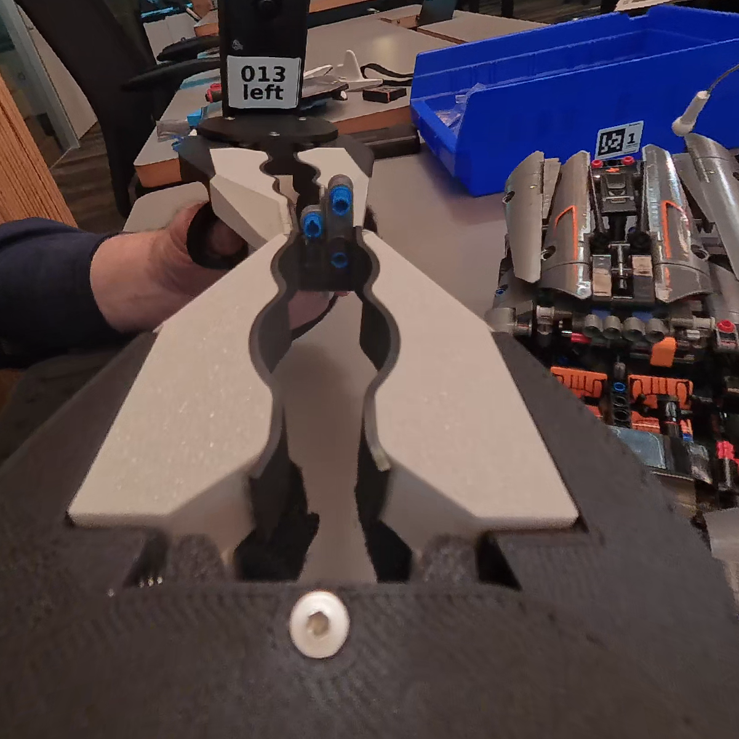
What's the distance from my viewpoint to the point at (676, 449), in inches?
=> 8.1 inches
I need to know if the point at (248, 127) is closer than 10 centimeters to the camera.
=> no
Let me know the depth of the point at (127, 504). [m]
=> 0.066 meters
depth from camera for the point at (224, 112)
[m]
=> 0.255 meters
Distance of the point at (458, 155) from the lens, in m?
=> 0.430 meters
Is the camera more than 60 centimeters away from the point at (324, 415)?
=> no
